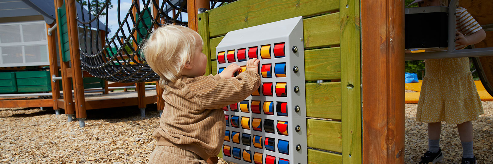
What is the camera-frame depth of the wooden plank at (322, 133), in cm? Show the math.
Edges: (307, 135), (341, 135)
True size across the line of sight ≈ 15.1 cm
Apparent size = 341 − 307 = 34 px
Focal length ≈ 300 px
Distance from the camera = focal length × true size ÷ apparent size = 300 × 15.1 ÷ 34 = 133.2 cm
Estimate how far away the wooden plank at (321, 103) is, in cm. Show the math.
Edges: (323, 82), (323, 118)
True size across the line of sight ≈ 15.4 cm
Apparent size = 118 − 82 = 36 px
Distance from the camera = focal length × true size ÷ apparent size = 300 × 15.4 ÷ 36 = 128.3 cm
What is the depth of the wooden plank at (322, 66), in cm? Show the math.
Edges: (304, 64), (340, 64)
True size across the line of sight ≈ 15.3 cm
Apparent size = 340 − 304 = 36 px
Distance from the camera = focal length × true size ÷ apparent size = 300 × 15.3 ÷ 36 = 127.5 cm
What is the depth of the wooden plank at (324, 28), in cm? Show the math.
Edges: (303, 30), (340, 30)
True size across the line of sight ≈ 15.3 cm
Apparent size = 340 − 303 = 37 px
Distance from the camera = focal length × true size ÷ apparent size = 300 × 15.3 ÷ 37 = 124.1 cm
